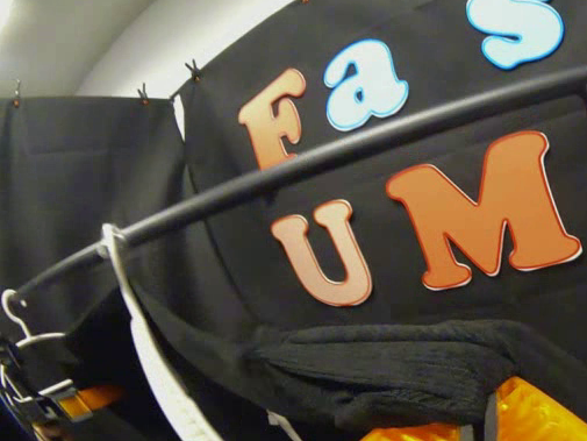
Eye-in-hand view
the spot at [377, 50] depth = 0.872 m
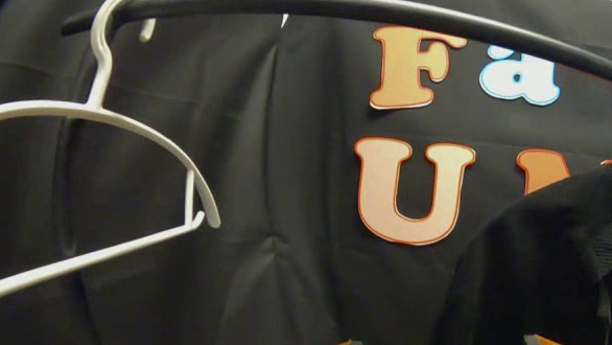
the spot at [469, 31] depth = 0.170 m
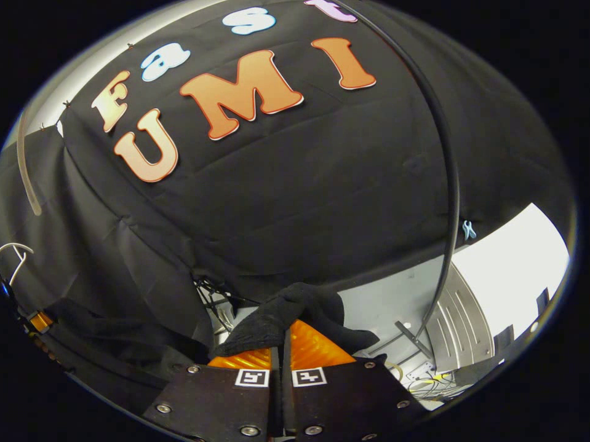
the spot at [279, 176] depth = 0.739 m
